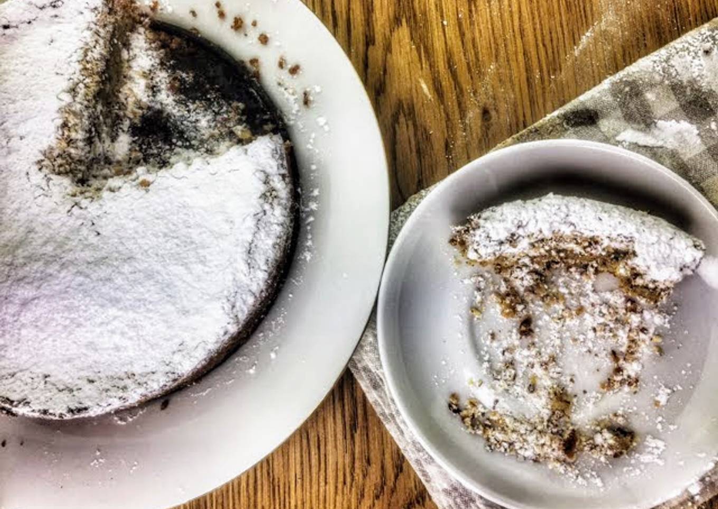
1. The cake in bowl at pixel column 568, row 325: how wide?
Something like 12.0 cm.
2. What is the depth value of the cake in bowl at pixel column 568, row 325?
I'd estimate 45.1 cm.
